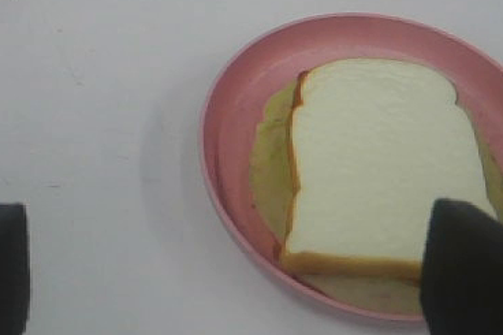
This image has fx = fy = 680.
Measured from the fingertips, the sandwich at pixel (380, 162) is 26 cm away.
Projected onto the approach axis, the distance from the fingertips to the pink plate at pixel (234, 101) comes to 30 cm.
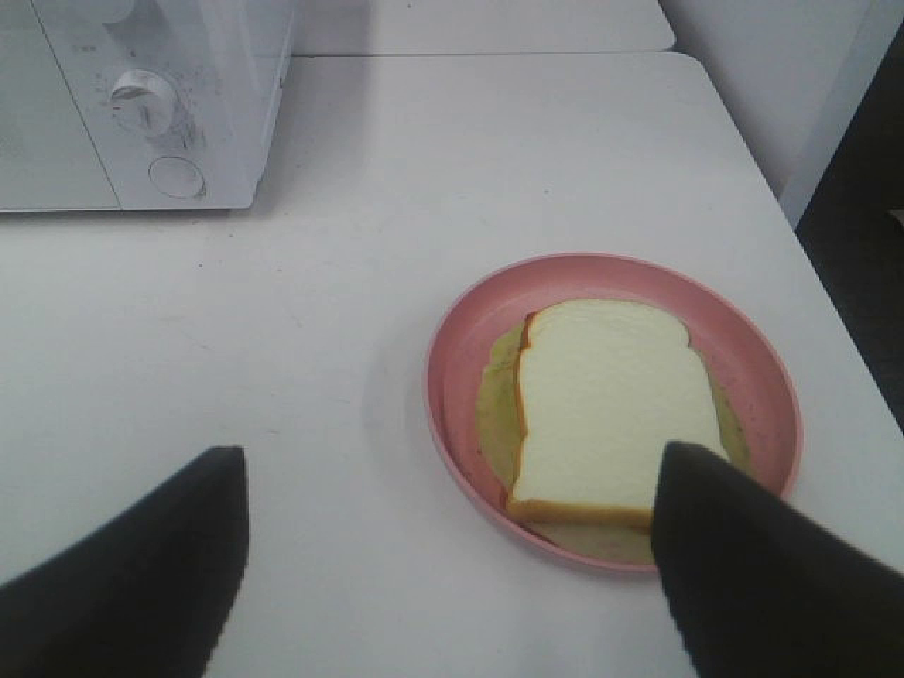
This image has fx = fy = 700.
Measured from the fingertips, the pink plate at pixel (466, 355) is 31 cm away.
